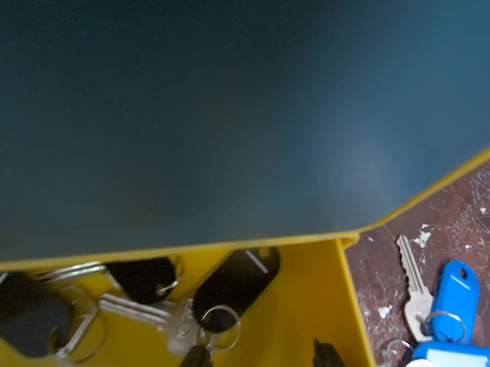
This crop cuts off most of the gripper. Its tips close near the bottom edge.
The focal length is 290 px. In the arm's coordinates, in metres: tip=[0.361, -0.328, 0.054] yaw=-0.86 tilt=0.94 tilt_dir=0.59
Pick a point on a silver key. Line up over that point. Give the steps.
Silver key: at (421, 300)
Spot straight below the gripper: (248, 357)
Error right in the picture ≈ 0.093 m
Error up in the picture ≈ 0.024 m
Picture right, in the arm's axes = (cos(yaw), sin(yaw)) = (cos(-0.86), sin(-0.86)) = (0.652, -0.758)
Picture up, in the arm's axes = (-sin(yaw), cos(yaw)) = (0.758, 0.652)
Move = error right × picture right + error up × picture up = 0.093 × (0.652, -0.758) + 0.024 × (0.758, 0.652) = (0.079, -0.055) m
Target = tip + move = (0.361, -0.328) + (0.079, -0.055) = (0.440, -0.383) m
Length of the move = √(0.079² + (-0.055)²) = 0.096 m
Already lined up (within 0.02 m)? 0.096 ≥ 0.02, so no
